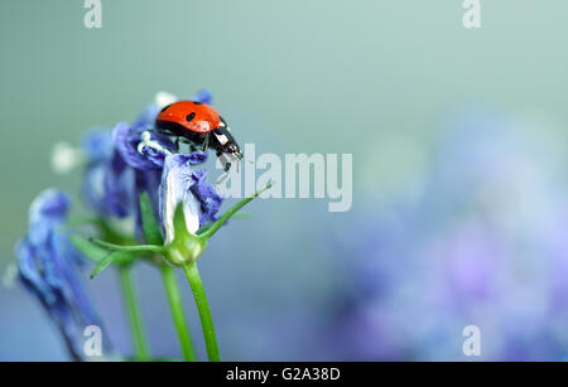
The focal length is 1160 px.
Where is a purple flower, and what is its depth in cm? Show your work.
Position in the image: (56, 271)
Edge pixels: (37, 198), (80, 358)
Span in pixels = sqrt((80 - 37)^2 + (358 - 198)^2) = 166 px
Real span ≈ 1.5 cm
Depth = focal length * real span / span in pixels = 1160 * 1.5 / 166 = 10.5 cm
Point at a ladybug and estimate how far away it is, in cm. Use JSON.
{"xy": [200, 129], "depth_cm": 9.6}
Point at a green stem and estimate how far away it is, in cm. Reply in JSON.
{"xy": [203, 310], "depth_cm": 8.8}
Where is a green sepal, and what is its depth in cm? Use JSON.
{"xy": [230, 214], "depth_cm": 8.9}
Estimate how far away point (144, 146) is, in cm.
9.4
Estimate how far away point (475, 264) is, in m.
0.130
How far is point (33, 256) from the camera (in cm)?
10.6
